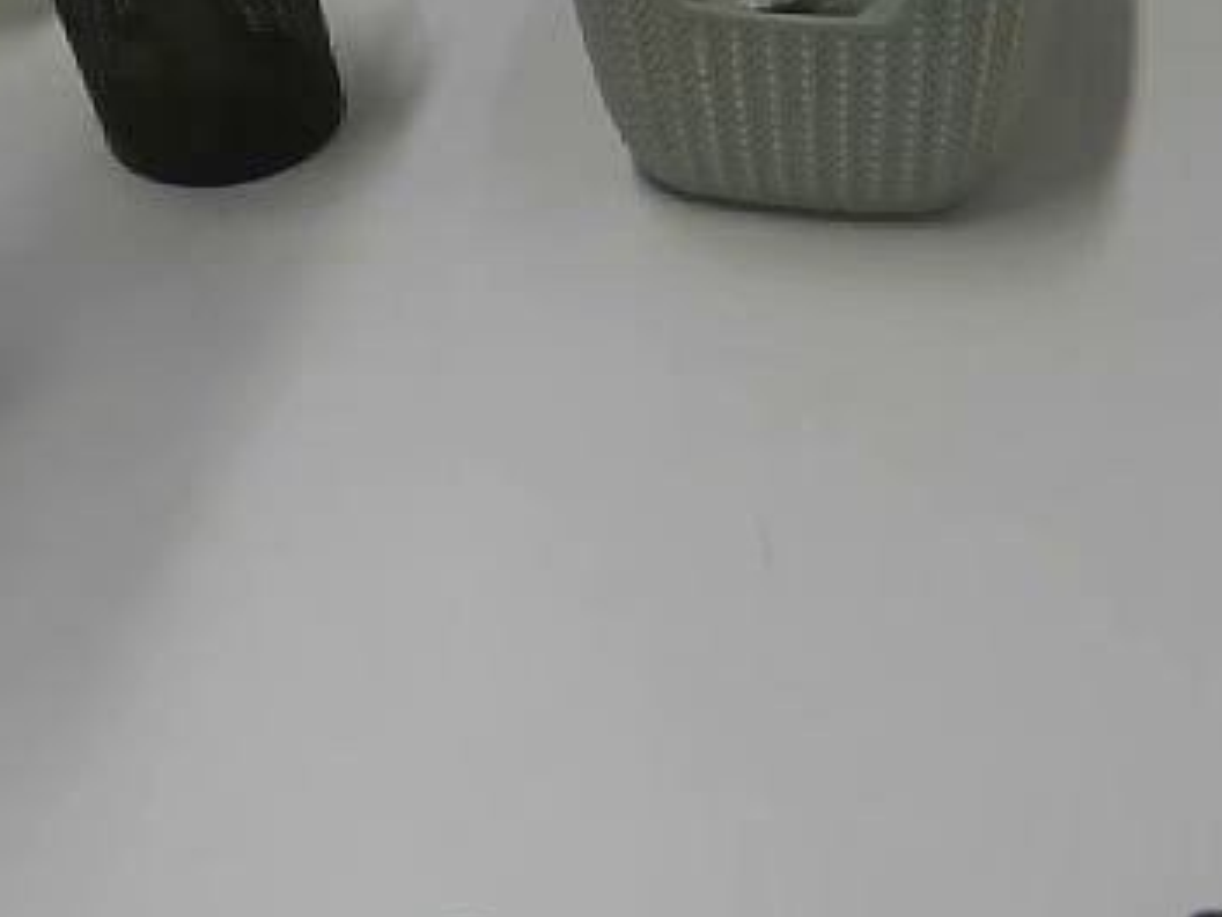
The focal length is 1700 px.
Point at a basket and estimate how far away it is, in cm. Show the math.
Position in the image: (876, 112)
Opposite edges: (595, 72), (1032, 72)
Span in pixels = 1032 − 595 = 437 px
Physical span ≈ 13.0 cm
Depth = focal length × physical span / span in pixels = 1700 × 13.0 / 437 = 50.6 cm
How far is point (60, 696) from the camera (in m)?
0.41
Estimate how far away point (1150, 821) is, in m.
0.39
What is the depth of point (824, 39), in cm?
47.6
